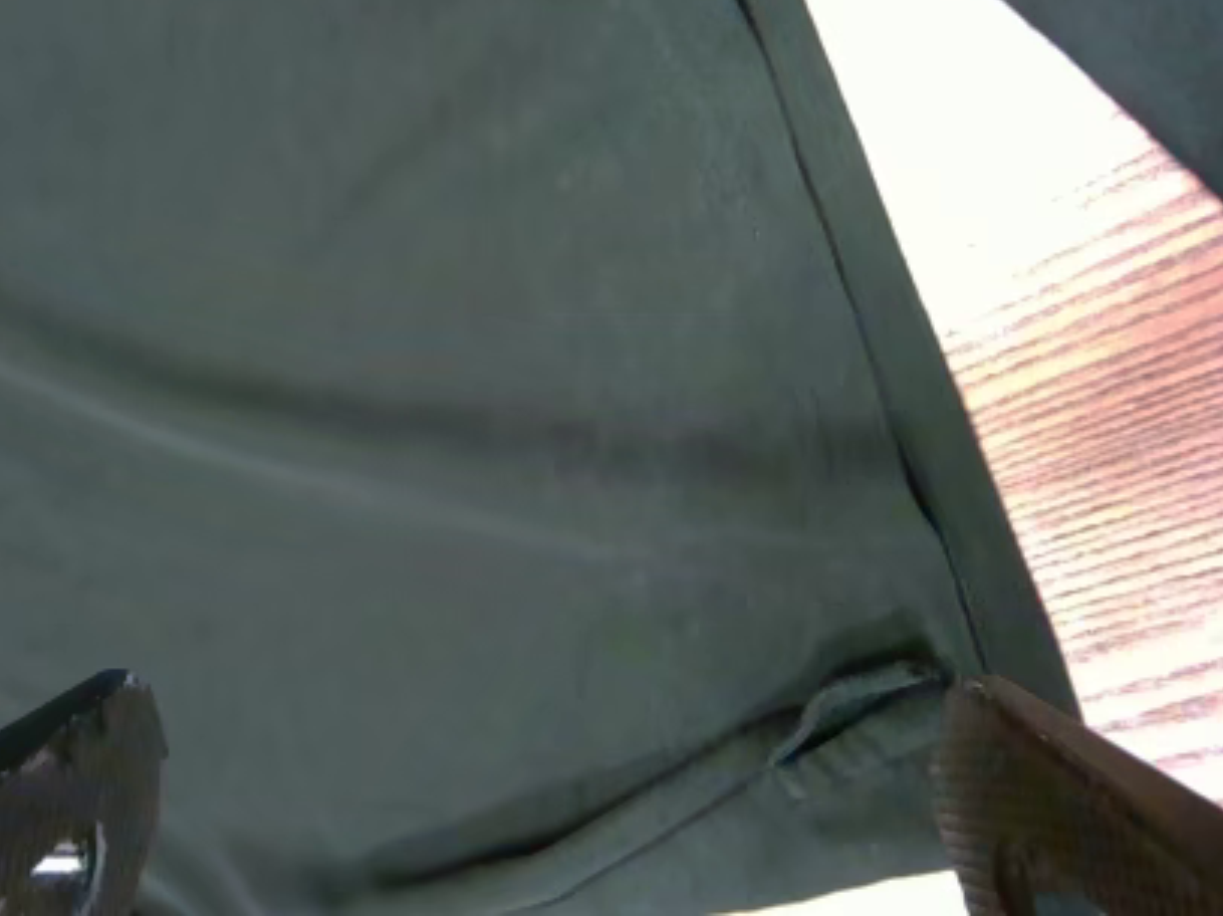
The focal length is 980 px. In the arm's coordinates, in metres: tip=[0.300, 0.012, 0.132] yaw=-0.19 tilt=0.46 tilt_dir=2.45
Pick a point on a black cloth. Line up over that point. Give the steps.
Black cloth: pixel (290, 345)
Where the gripper would land: (796, 402)
Error right in the image ≈ -0.143 m
Error up in the image ≈ 0.002 m
Image right, in the arm's axes = (cos(yaw), sin(yaw)) = (cos(-0.19), sin(-0.19)) = (0.982, -0.189)
Image up, in the arm's axes = (-sin(yaw), cos(yaw)) = (0.189, 0.982)
Move = error right * image right + error up * image up = -0.143 * (0.982, -0.189) + 0.002 * (0.189, 0.982) = (-0.140, 0.029) m
New position = tip + move = (0.300, 0.012) + (-0.140, 0.029) = (0.160, 0.041) m
Length of the move = sqrt((-0.140)^2 + 0.029^2) = 0.143 m
Already lined up (within 0.02 m)? 0.143 >= 0.02, so no
